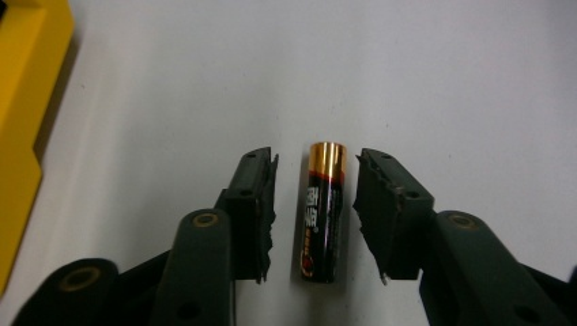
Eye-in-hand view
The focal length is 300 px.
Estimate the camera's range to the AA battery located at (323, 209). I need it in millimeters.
104 mm

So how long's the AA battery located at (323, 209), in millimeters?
50 mm

